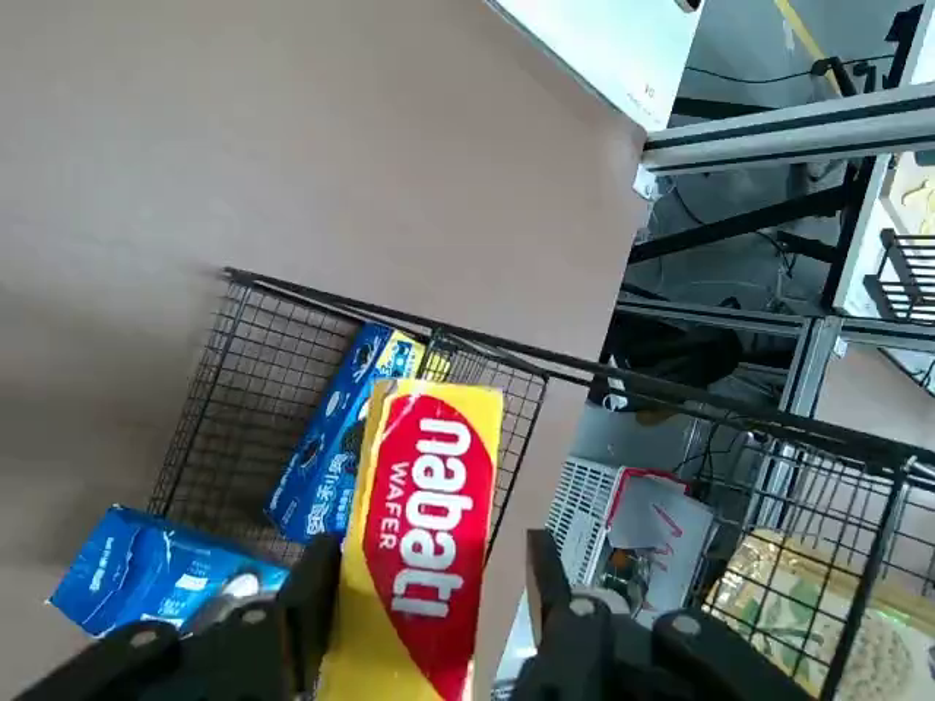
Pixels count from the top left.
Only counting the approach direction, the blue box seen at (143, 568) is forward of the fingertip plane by 14 cm.
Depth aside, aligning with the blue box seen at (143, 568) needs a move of 17 cm left and 8 cm down.
